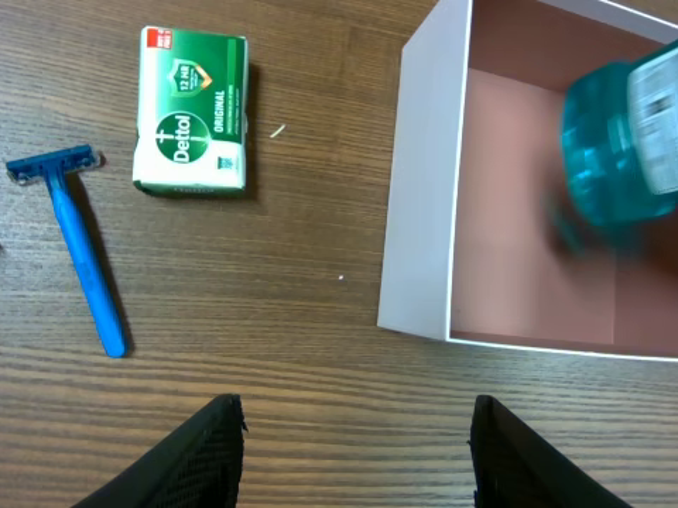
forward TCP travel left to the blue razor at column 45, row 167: 0.159 m
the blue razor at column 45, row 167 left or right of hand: Left
